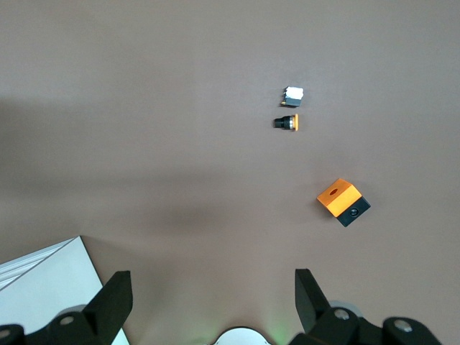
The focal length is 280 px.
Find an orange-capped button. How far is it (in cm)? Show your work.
Position in the image: (287, 122)
Edges: (273, 122), (297, 122)
Span in pixels = 297 − 273 = 24 px
Physical span ≈ 5.3 cm
Depth = focal length × physical span ÷ span in pixels = 280 × 5.3 ÷ 24 = 61.8 cm
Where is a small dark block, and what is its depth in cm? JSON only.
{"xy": [294, 93], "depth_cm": 59.3}
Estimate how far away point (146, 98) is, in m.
0.629
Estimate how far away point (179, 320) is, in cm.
72.3
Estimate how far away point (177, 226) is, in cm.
67.9
